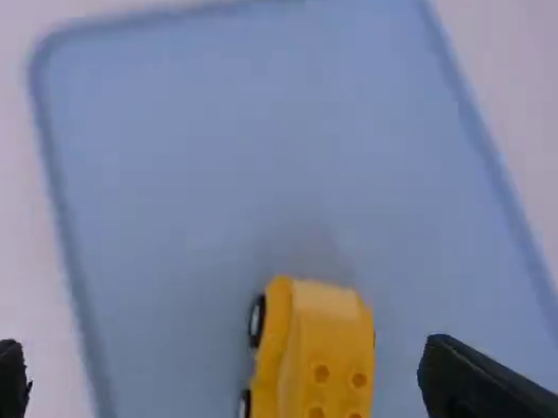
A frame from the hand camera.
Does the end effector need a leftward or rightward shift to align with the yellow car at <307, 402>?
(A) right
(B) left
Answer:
(A) right
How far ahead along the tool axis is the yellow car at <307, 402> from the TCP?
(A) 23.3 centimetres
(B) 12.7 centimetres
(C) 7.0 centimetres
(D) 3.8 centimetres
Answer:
(D) 3.8 centimetres
